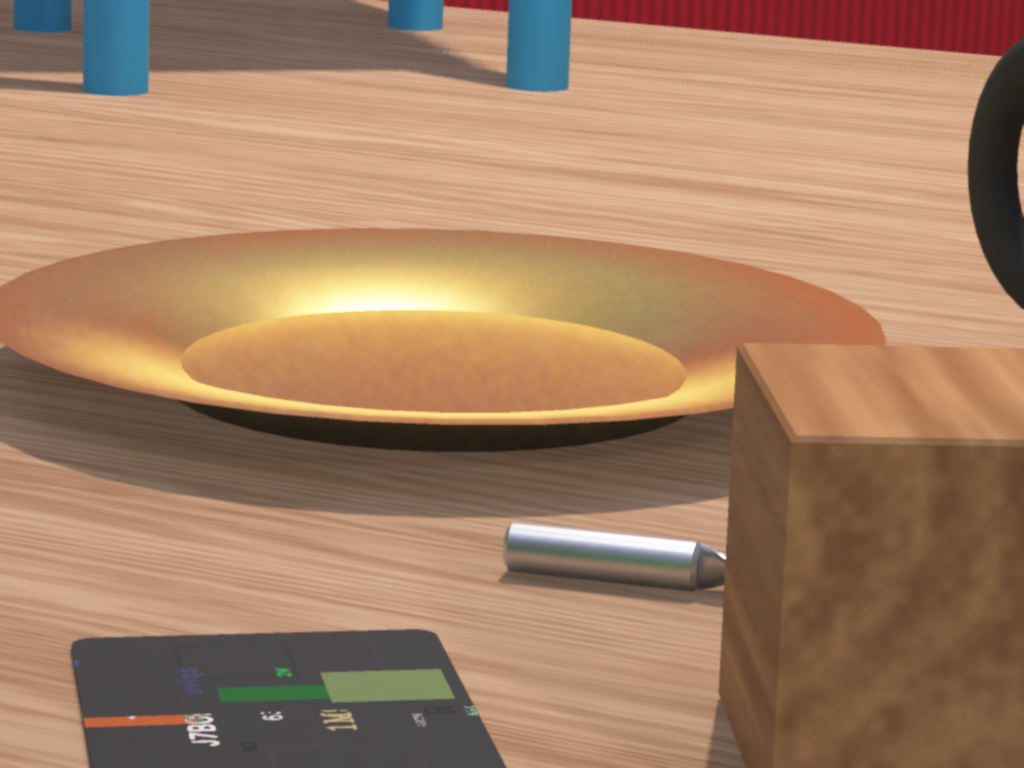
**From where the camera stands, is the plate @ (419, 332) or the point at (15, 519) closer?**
the point at (15, 519)

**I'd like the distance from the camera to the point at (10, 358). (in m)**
roughly 0.630m

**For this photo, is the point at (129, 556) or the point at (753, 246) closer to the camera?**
the point at (129, 556)

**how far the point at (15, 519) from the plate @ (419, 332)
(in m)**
roughly 0.148m

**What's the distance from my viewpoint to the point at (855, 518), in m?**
roughly 0.384m

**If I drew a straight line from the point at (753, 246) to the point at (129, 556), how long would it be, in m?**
roughly 0.305m

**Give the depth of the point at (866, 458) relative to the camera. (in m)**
roughly 0.382m

